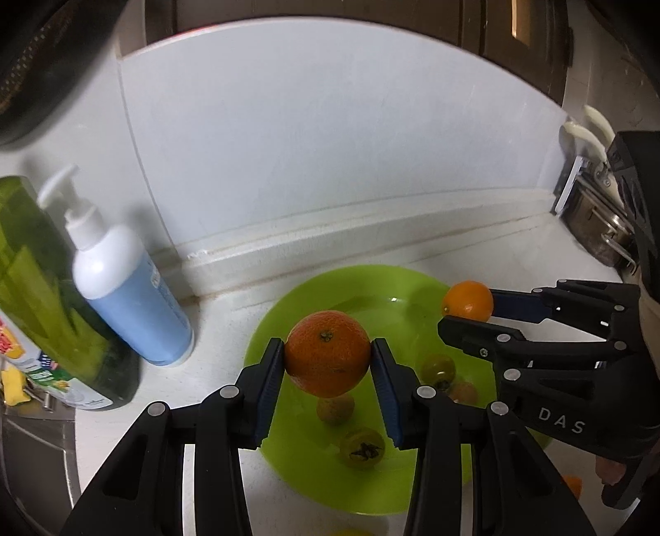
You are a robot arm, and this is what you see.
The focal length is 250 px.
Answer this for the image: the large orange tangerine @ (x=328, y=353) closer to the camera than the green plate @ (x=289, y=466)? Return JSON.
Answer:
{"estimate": true}
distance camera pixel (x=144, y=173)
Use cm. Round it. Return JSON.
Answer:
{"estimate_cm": 15}
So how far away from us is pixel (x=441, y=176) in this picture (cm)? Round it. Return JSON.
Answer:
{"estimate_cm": 27}
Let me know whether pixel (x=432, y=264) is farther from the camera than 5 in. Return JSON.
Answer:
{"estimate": true}
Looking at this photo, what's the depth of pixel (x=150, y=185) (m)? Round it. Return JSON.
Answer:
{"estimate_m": 0.16}
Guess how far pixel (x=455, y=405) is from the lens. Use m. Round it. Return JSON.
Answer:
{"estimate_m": 0.07}
